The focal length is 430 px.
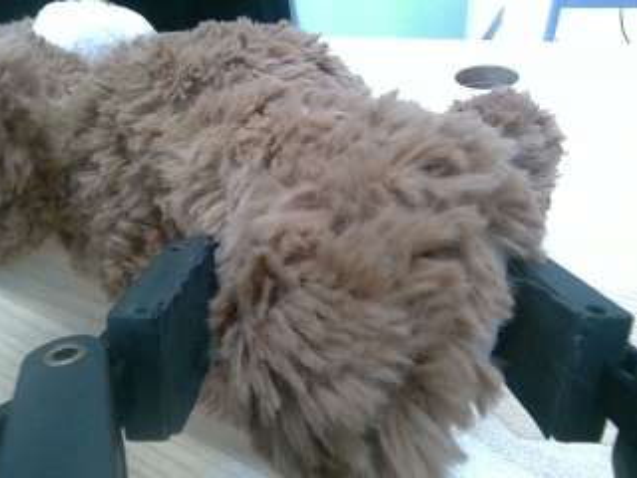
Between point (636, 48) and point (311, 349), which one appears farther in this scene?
point (636, 48)

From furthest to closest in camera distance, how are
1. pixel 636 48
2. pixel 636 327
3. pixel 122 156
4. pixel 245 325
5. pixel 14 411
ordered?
pixel 636 48
pixel 636 327
pixel 122 156
pixel 245 325
pixel 14 411

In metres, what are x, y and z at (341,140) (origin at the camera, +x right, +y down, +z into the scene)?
(0.004, -0.018, 0.080)

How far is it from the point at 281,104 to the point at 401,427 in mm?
69

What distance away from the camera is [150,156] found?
0.359 feet

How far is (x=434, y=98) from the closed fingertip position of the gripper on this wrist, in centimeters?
27.4

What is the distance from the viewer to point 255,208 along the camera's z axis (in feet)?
0.253

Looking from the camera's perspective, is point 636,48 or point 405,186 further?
point 636,48

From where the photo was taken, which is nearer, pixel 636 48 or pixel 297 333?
pixel 297 333

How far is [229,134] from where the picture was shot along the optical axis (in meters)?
0.096

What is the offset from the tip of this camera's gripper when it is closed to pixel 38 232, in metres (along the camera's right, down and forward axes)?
(-0.096, -0.009, 0.023)

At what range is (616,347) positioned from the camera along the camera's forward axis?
6.6 cm

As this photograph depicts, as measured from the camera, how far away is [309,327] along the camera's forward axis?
67mm

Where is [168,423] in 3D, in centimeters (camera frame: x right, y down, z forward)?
(-2.3, 2.8, 6.6)

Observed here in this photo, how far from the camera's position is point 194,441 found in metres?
0.158

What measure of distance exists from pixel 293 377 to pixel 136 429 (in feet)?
0.083

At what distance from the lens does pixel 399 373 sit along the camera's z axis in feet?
0.220

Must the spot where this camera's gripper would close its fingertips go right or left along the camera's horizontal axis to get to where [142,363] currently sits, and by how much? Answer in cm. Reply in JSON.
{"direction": "left", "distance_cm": 3.2}

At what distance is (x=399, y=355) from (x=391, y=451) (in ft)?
0.050

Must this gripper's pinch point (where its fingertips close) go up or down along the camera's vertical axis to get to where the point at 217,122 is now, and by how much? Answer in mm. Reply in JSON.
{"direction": "up", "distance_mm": 33}

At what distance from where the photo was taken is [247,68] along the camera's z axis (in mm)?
112

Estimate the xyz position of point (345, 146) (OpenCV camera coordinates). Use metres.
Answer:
(0.005, -0.017, 0.080)

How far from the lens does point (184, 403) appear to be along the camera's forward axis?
0.070 metres

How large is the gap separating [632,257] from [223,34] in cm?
20.1

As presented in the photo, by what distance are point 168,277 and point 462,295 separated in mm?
48

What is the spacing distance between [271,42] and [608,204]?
202 mm

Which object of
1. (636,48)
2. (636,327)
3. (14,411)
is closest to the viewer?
(14,411)
